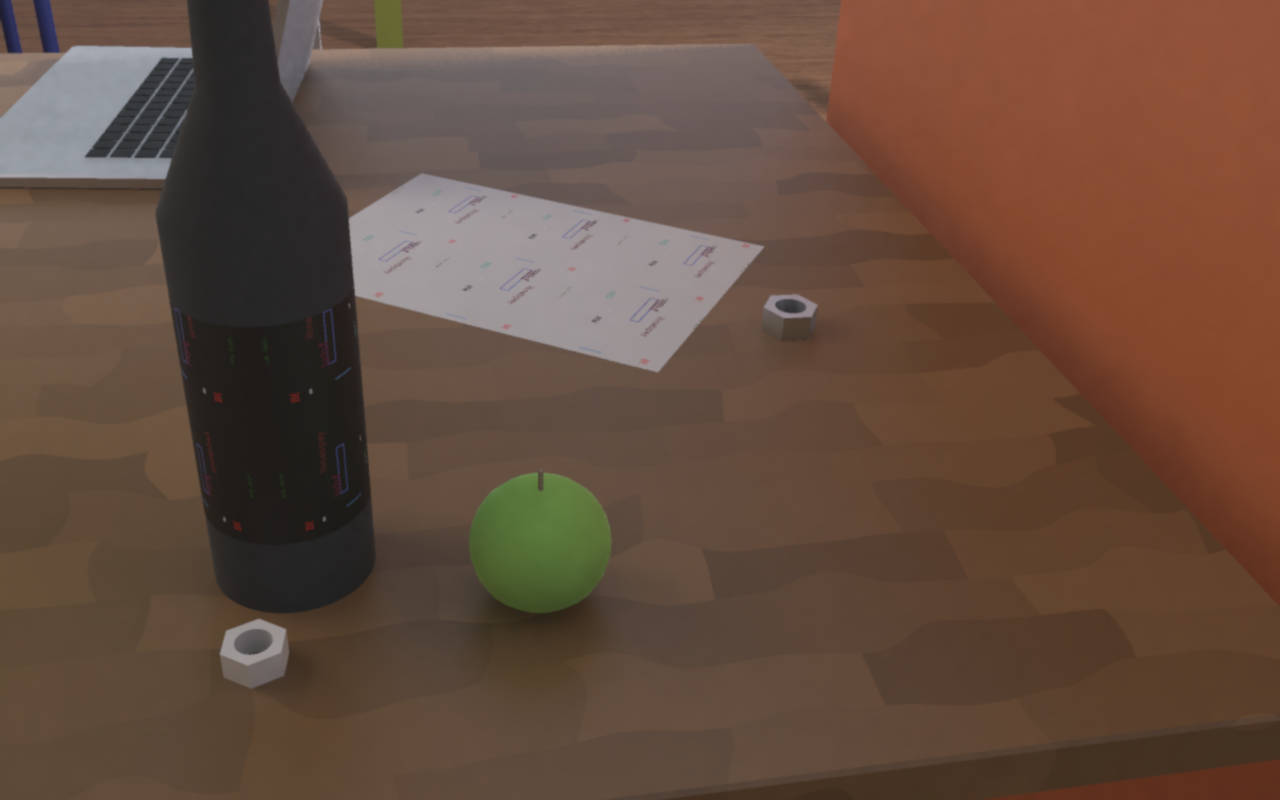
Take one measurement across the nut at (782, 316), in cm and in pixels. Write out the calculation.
True size ≈ 3.4 cm
Edge pixels: (763, 315), (815, 320)
Size in pixels = √((815 - 763)² + (320 - 315)²) = 52 px
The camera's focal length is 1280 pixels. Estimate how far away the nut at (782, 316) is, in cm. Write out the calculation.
Depth = focal length · true size / size in pixels = 1280 · 3.4 / 52 = 83.7 cm
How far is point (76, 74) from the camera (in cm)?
119.0
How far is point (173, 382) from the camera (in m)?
0.758
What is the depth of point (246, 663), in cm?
54.3
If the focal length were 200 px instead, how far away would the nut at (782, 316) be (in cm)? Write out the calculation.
Depth = focal length · true size / size in pixels = 200 · 3.4 / 52 = 13.1 cm
